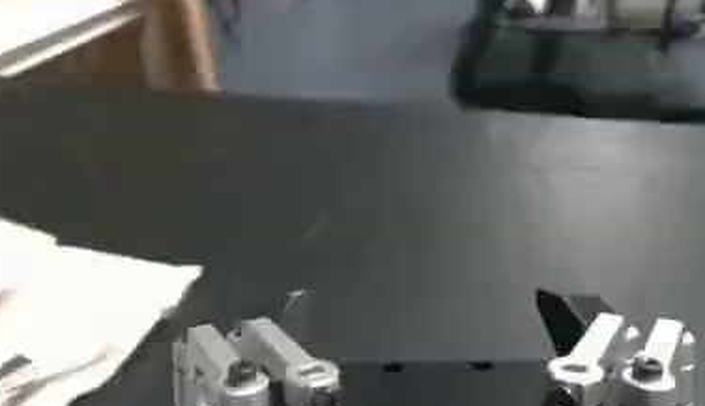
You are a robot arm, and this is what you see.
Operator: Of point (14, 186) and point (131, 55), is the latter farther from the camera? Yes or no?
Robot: yes
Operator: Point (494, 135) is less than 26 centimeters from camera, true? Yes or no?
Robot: no
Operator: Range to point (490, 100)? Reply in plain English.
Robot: Around 165.6 centimeters.
